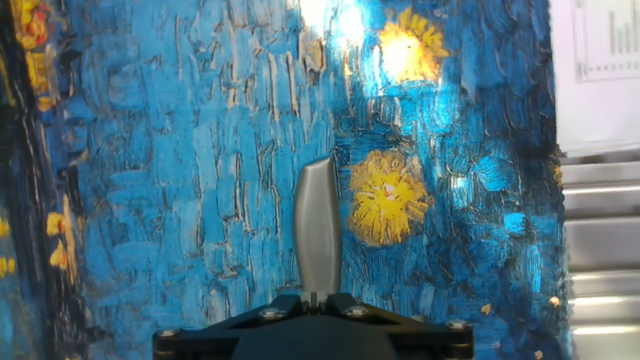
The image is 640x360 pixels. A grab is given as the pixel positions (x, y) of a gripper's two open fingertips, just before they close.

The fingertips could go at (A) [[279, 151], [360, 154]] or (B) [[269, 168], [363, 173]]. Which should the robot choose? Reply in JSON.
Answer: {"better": "B", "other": "slips"}

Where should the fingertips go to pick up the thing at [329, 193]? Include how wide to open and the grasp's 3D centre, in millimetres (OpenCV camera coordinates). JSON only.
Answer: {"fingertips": [[276, 222], [355, 218]], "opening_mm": 56, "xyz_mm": [-5, 31, 316]}

